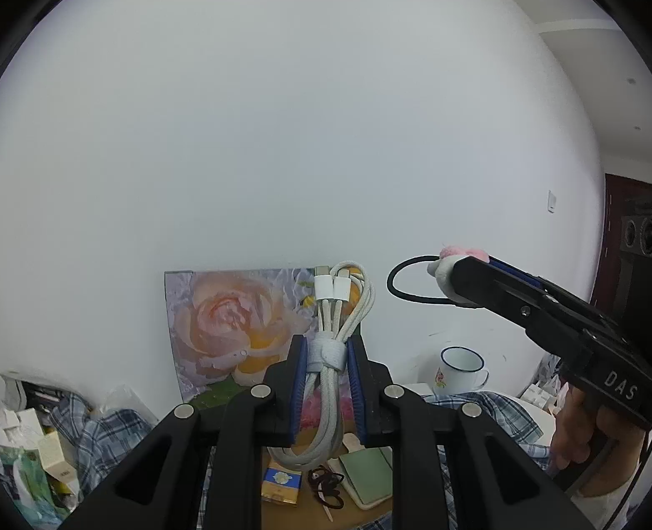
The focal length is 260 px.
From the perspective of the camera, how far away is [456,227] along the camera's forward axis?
1.676 feet

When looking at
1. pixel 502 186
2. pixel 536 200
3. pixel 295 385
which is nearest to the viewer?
pixel 295 385

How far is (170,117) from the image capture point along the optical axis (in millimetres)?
266

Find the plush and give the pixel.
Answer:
(446, 266)

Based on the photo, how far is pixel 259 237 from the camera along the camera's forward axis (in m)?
0.356

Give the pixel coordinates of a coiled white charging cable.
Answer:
[332, 370]

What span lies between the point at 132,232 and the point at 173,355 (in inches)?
7.25

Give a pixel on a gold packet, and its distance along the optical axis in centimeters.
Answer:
[281, 484], 25.1 centimeters

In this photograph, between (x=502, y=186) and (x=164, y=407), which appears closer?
(x=164, y=407)

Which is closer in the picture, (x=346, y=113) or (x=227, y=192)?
(x=227, y=192)

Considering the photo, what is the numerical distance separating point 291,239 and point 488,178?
522 mm

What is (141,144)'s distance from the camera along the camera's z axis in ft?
0.847

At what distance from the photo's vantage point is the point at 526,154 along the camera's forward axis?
597 mm

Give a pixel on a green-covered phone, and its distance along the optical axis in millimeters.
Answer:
(369,470), 286 millimeters

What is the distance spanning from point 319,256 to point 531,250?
31.39 inches

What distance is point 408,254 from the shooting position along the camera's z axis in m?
0.469

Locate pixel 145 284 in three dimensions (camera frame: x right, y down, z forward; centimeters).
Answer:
(-25.9, 2.5, 30.1)

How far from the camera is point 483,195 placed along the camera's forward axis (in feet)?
1.743

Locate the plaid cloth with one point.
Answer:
(493, 411)

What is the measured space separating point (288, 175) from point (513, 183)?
662mm

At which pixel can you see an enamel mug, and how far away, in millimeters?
(460, 370), 436 millimeters

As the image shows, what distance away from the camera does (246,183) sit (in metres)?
0.331

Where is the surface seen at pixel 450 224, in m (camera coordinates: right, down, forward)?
(0.268, -0.089, 0.502)
